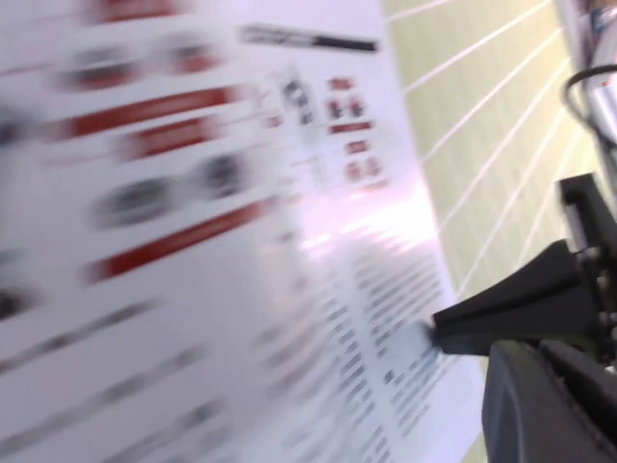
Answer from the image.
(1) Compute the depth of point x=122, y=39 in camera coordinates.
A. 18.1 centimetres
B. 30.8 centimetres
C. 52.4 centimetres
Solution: A.
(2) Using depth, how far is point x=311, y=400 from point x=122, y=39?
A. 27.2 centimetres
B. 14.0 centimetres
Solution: B.
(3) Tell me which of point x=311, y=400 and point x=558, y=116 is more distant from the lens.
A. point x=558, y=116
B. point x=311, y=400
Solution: A.
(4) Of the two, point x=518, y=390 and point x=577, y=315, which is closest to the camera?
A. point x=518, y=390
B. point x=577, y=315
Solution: A.
